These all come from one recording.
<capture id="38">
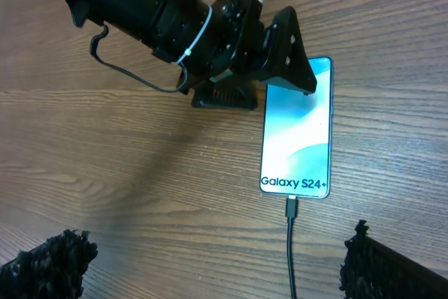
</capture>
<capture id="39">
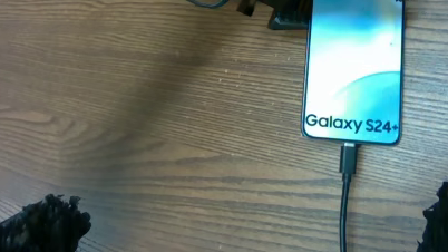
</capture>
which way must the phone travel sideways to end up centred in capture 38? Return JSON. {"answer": "left"}
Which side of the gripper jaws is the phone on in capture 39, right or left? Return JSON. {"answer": "right"}
